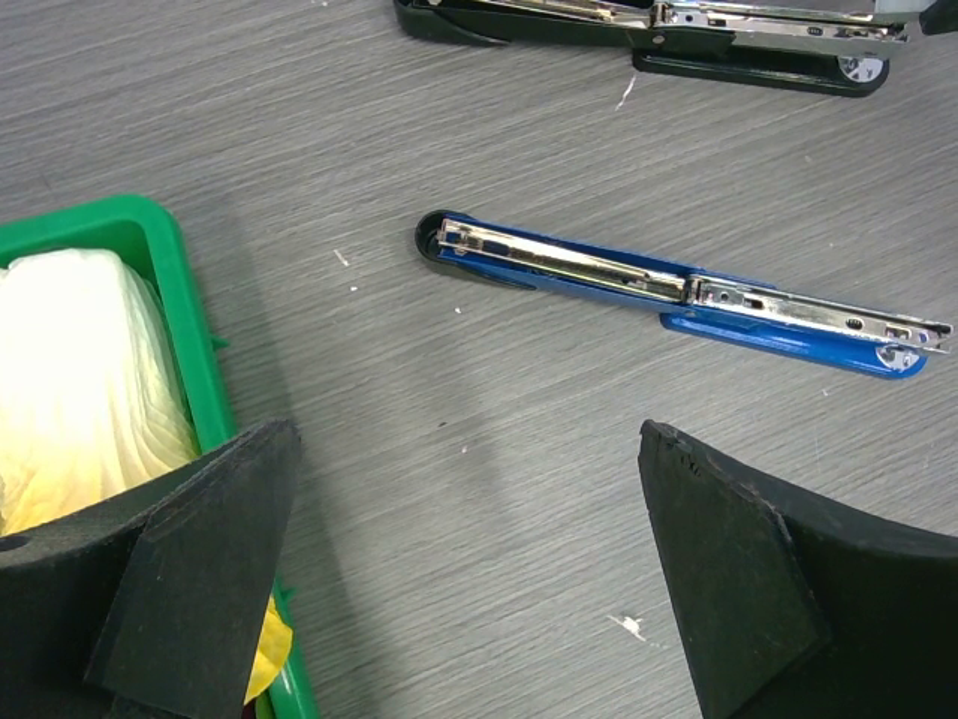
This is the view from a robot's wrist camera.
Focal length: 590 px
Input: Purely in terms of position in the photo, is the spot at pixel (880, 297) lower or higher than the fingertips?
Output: higher
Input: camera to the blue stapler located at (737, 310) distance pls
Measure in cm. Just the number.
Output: 29.7
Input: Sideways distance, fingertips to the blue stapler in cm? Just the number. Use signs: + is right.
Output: 13.5
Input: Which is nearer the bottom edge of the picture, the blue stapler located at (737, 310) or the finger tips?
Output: the finger tips
